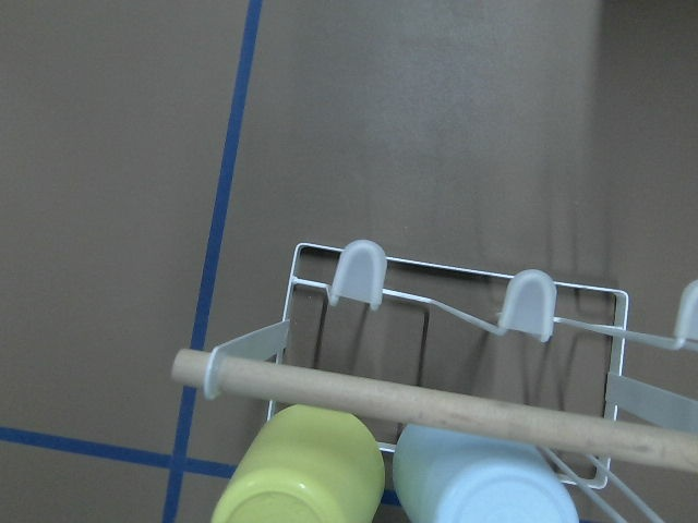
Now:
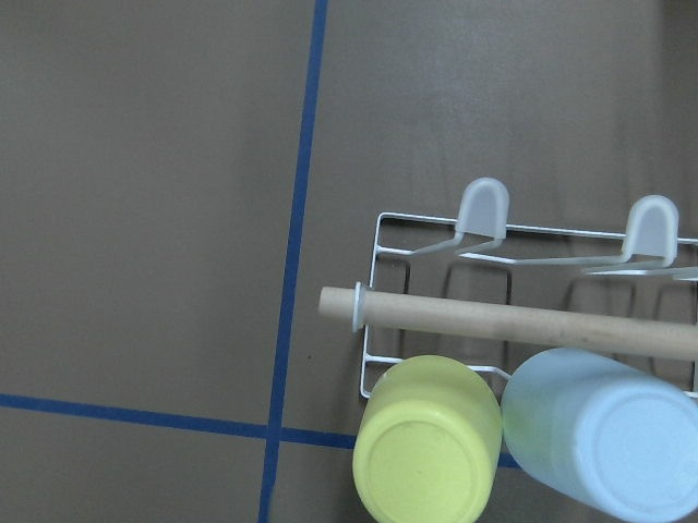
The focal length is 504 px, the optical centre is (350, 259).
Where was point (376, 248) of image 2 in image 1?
[292, 280]
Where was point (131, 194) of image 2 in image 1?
[43, 206]
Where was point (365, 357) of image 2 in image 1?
hidden
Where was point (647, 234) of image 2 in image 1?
[523, 310]
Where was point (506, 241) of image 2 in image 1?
[426, 278]
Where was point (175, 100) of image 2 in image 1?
[94, 110]
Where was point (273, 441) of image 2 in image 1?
[176, 472]
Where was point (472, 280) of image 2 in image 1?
[391, 316]
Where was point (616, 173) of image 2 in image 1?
[540, 215]
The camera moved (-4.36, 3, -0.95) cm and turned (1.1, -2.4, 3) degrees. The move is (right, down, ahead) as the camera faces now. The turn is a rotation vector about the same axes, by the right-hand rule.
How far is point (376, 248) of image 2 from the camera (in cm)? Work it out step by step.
Match in image 1: (292, 280)
Lens distortion: small
Corrected for the turn = (292, 280) rotated by (-1.1, 2.4, -3) degrees = (315, 292)
Disparity in x = 315 − 376 = -61 px
Pixels from centre = 315 − 350 = -35 px
Depth = (focal length × move right − pixels from centre × move ahead) ÷ disparity = (504 × (-4.36) − (-35) × (-0.95)) ÷ (-61) = (-2197.44 − 33.25) ÷ (-61) = -2230.69 ÷ (-61) = 36.6 cm
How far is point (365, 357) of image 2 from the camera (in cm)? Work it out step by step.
Match in image 1: hidden, so can't triangulate
Depth by eye ≈ 36.3 cm
